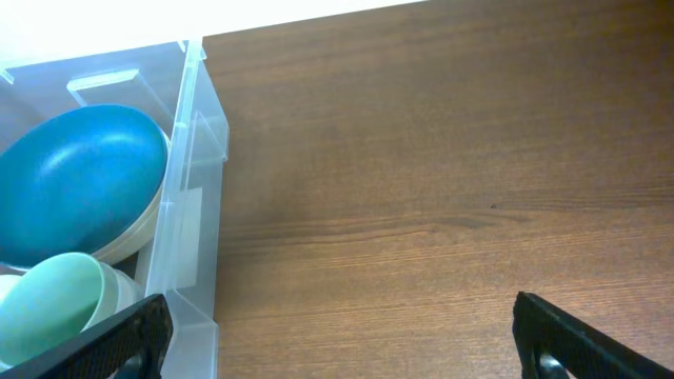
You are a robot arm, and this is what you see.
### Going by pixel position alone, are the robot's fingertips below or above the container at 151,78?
Below

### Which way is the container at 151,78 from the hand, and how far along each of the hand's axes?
Left by 227 millimeters, up by 22 millimeters, forward by 361 millimeters

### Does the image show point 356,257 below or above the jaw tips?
Above

